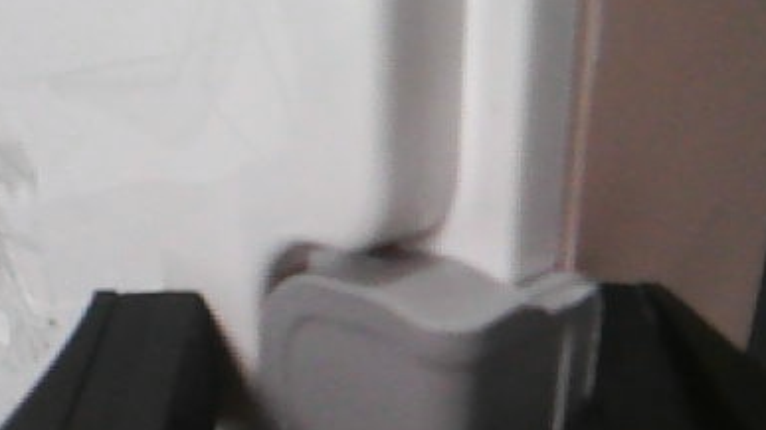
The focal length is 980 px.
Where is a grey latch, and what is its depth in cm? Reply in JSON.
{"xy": [420, 377], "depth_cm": 8.2}
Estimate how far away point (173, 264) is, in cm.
11.4
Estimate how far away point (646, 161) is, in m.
0.095
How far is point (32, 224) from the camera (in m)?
0.143
